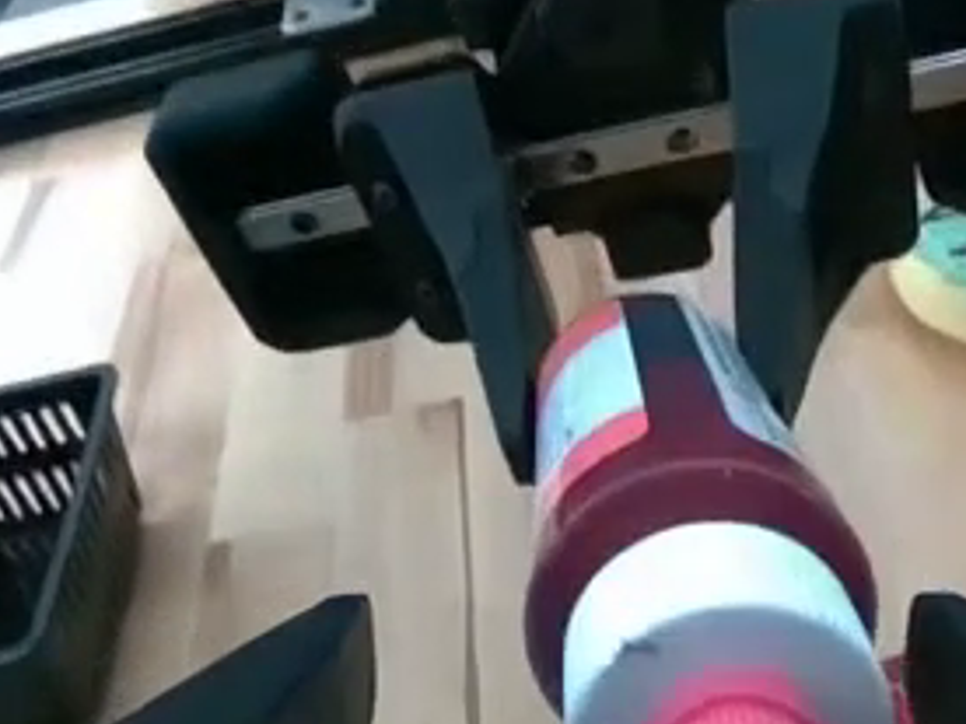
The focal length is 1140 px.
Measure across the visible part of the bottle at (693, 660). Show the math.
True size: about 3.0 cm
Edges: (560, 711), (874, 591)
Apparent size = sqrt((874 - 560)^2 + (711 - 591)^2) = 336 px
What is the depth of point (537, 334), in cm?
18.3
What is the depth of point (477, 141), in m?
0.198
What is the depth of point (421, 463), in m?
0.374
